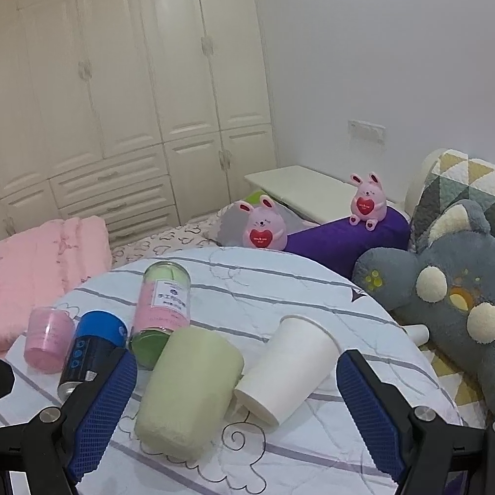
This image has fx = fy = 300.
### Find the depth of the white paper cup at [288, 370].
It's about 24.3 cm away.

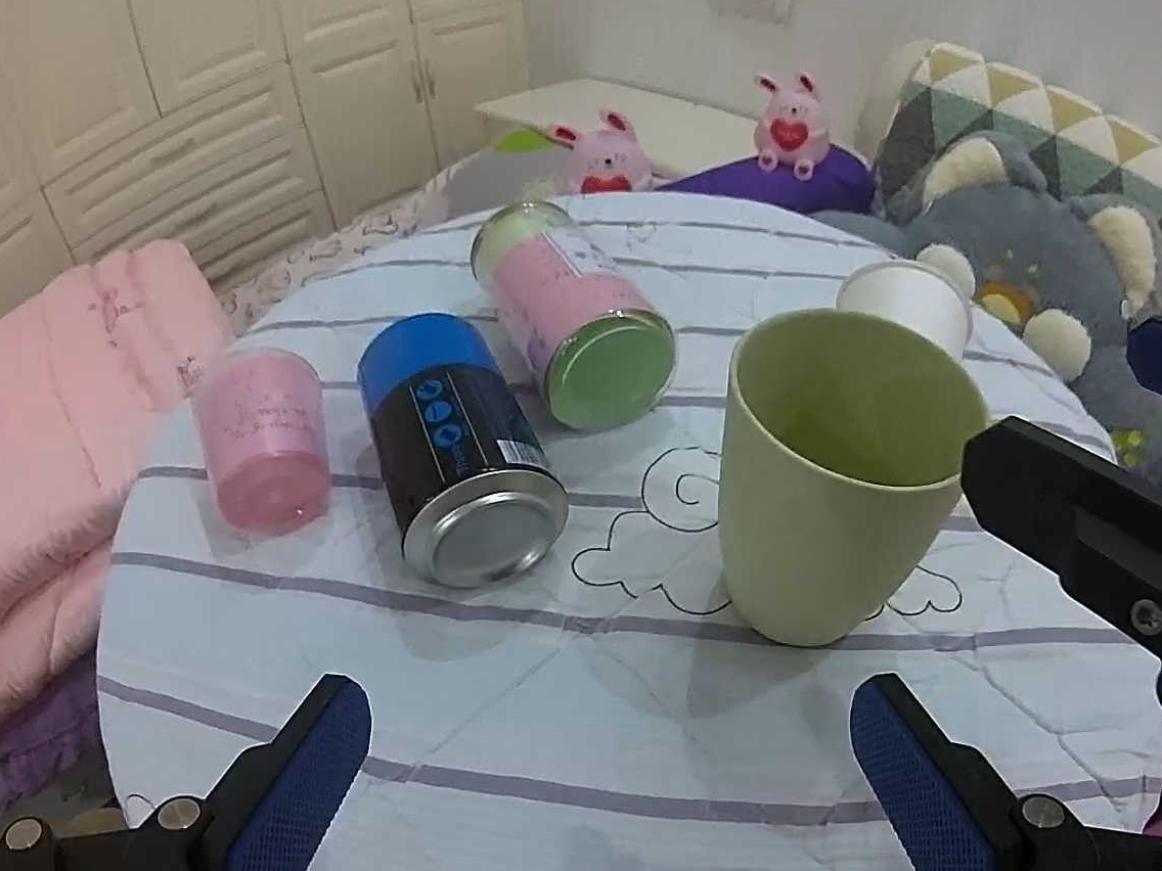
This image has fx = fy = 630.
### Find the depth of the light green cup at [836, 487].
It's about 14.6 cm away.

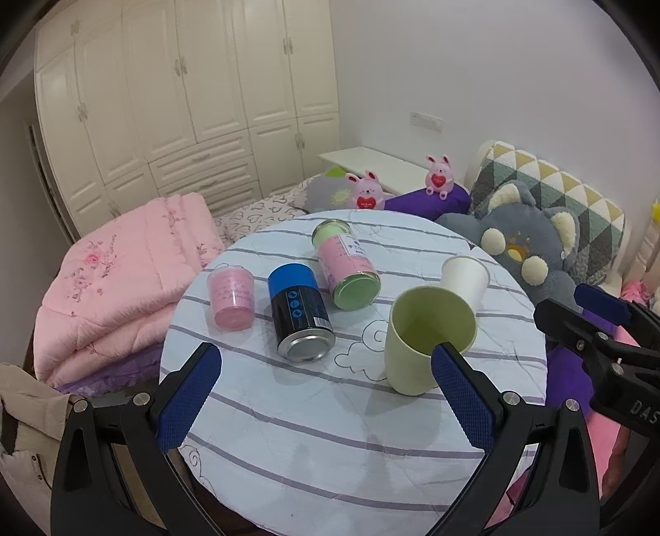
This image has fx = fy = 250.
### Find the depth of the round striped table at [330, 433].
It's about 21.6 cm away.

